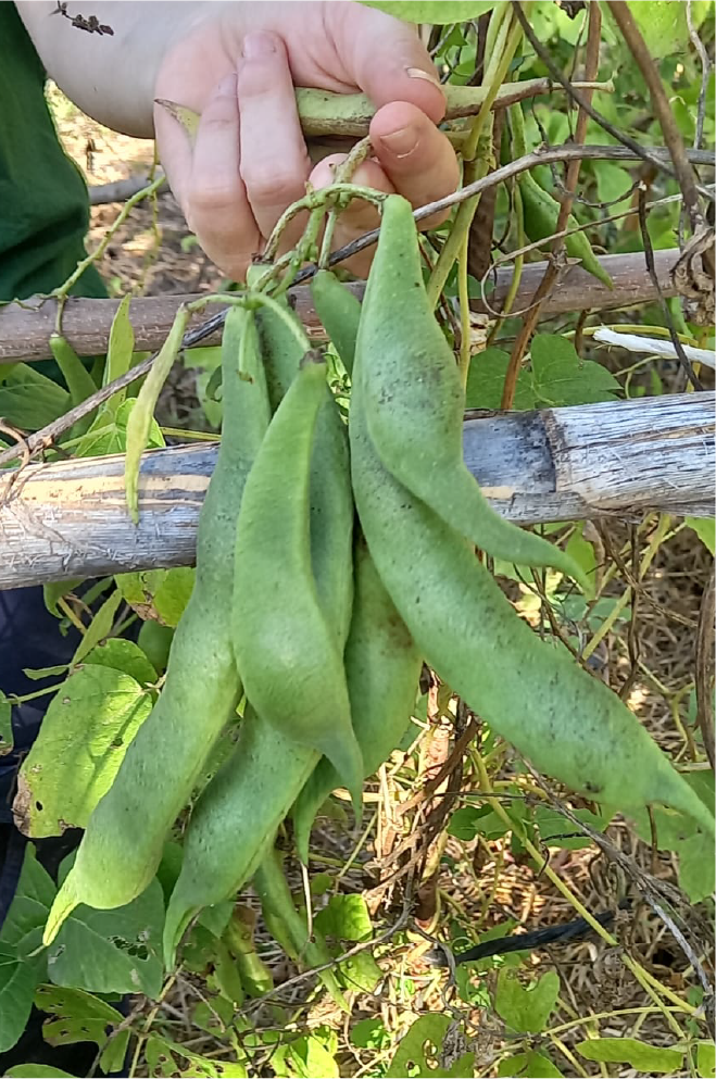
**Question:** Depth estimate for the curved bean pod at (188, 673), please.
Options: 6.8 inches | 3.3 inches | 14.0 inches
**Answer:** 14.0 inches

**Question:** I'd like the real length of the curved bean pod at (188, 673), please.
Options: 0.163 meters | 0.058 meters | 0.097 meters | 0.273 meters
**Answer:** 0.163 meters

